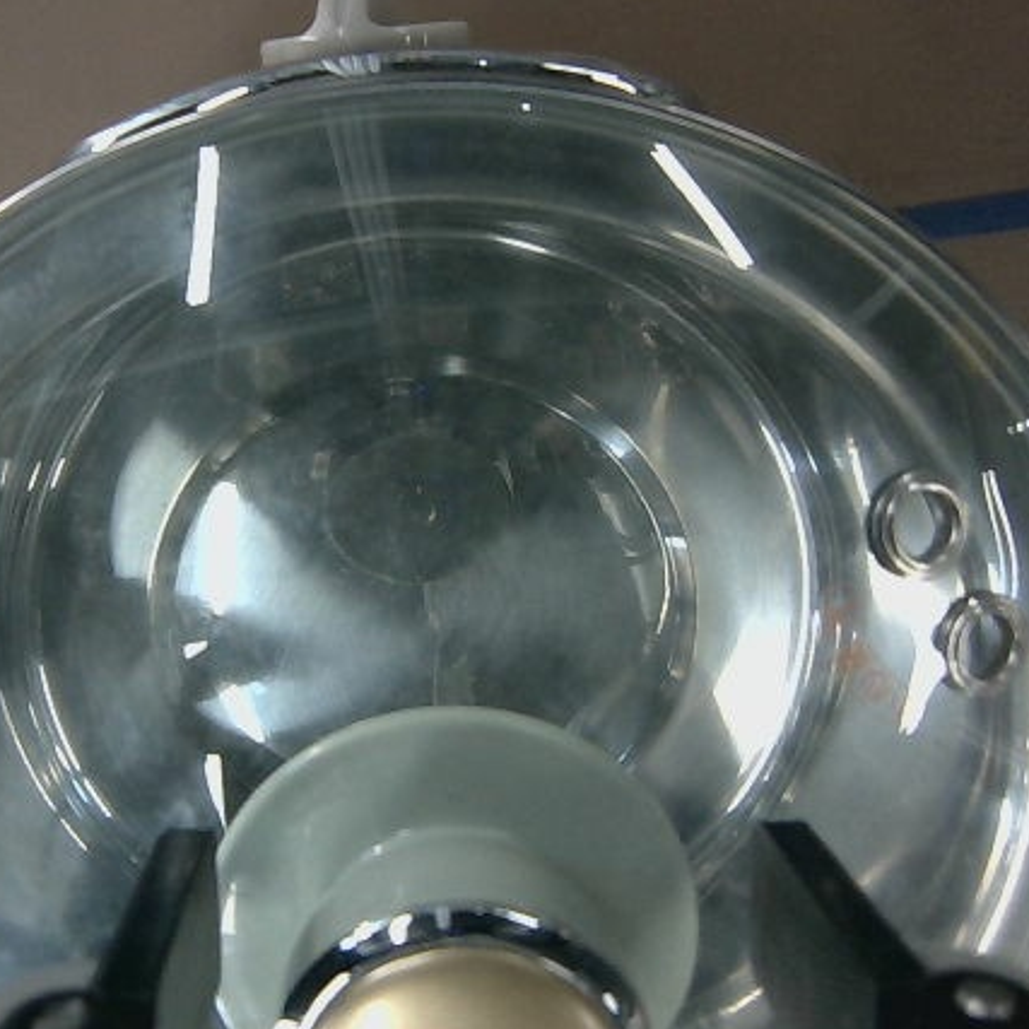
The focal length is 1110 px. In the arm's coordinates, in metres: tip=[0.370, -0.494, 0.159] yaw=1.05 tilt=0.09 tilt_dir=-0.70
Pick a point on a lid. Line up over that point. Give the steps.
Lid: at (381, 384)
Going straight down, the gripper lands at: (480, 866)
Offset right in the picture ≈ -0.016 m
Offset up in the picture ≈ 0.058 m
Picture right, in the arm's axes = (cos(yaw), sin(yaw)) = (cos(1.05), sin(1.05)) = (0.498, 0.867)
Picture up, in the arm's axes = (-sin(yaw), cos(yaw)) = (-0.867, 0.498)
Move = offset right × picture right + offset up × picture up = -0.016 × (0.498, 0.867) + 0.058 × (-0.867, 0.498) = (-0.058, 0.015) m
Goal = tip + move = (0.370, -0.494) + (-0.058, 0.015) = (0.312, -0.479) m
Length of the move = √((-0.058)² + 0.015²) = 0.060 m
Lined up before the move (within 0.02 m)? 0.060 ≥ 0.02, so no
